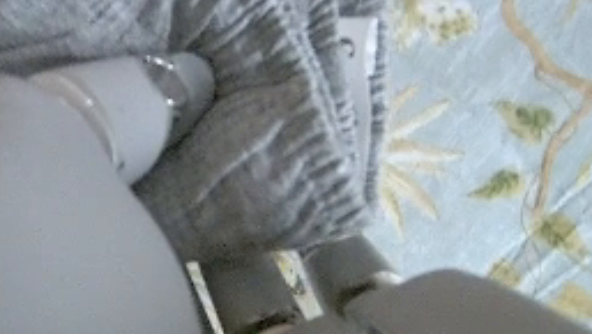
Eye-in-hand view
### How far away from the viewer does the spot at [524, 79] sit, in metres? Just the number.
0.483

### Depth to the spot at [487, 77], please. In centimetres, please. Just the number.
48.6

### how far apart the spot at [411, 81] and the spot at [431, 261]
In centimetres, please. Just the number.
14.3

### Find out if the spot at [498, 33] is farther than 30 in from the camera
No.

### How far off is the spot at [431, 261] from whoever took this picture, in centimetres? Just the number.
49.7

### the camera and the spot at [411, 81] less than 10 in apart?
No.

